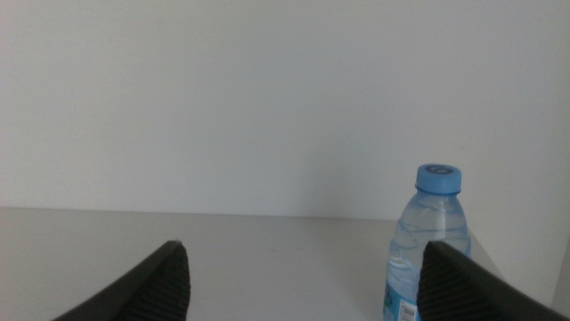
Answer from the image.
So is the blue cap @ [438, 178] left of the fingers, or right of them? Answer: right
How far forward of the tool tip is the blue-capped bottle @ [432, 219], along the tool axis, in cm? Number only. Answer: 16.7
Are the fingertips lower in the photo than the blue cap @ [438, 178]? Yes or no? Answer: Yes
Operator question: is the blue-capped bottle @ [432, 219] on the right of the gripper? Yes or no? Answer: Yes
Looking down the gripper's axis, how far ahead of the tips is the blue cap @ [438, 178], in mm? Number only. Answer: 169
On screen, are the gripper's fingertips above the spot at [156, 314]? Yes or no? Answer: Yes
